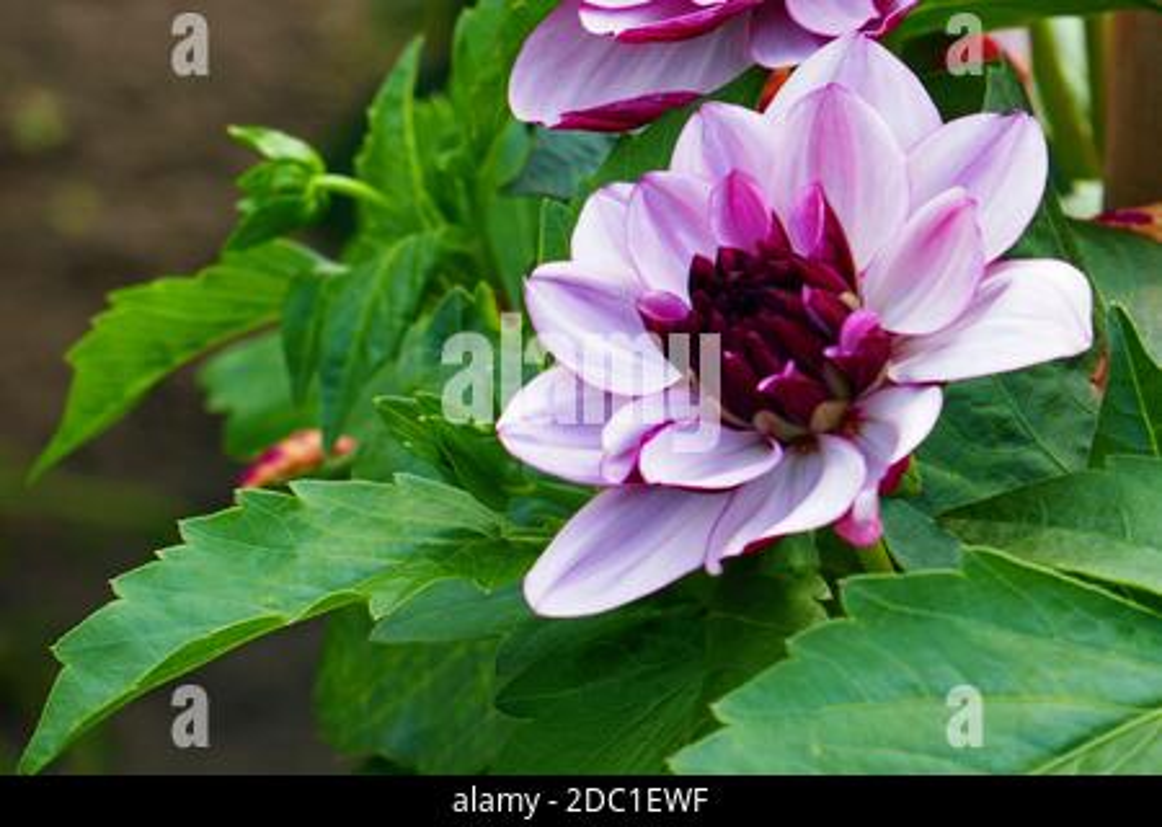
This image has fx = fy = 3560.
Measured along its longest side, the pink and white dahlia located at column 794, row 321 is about 9 centimeters.
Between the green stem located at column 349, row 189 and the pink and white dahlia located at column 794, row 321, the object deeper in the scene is the green stem.
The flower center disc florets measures 3 centimeters across.
